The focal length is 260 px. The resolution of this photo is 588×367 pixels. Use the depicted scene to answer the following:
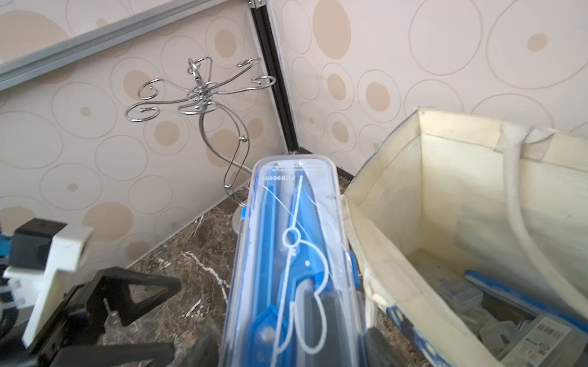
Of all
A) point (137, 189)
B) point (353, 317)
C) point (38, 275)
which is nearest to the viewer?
point (353, 317)

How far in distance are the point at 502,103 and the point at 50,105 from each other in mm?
754

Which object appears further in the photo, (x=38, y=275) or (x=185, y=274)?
(x=185, y=274)

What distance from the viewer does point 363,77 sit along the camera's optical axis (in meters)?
0.533

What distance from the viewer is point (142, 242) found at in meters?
0.690

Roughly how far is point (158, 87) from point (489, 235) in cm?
66.4

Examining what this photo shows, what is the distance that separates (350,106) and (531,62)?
0.318 m

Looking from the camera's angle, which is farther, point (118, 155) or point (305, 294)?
point (118, 155)

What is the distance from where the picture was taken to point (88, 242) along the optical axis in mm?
222

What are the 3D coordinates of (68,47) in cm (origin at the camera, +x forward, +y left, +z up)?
(44.7, 38.8, 21.8)

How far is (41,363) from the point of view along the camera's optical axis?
18.2 cm

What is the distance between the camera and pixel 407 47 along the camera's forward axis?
0.433 meters

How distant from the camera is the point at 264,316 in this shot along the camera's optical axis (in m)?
0.092

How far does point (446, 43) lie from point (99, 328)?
0.547 meters

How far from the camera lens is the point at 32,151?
0.486 meters

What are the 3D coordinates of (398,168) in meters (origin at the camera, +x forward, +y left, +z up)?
(0.311, -0.125, 0.016)

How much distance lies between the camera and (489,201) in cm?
30.4

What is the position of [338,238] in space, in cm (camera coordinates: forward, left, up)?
(11.5, -2.0, -2.3)

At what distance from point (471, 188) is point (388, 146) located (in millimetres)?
117

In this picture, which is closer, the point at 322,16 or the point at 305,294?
the point at 305,294

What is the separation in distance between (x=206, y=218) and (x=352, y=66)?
1.640ft

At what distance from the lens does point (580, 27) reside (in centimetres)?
28.1

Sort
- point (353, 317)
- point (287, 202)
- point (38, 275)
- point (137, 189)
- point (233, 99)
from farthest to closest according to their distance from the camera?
point (233, 99), point (137, 189), point (38, 275), point (287, 202), point (353, 317)
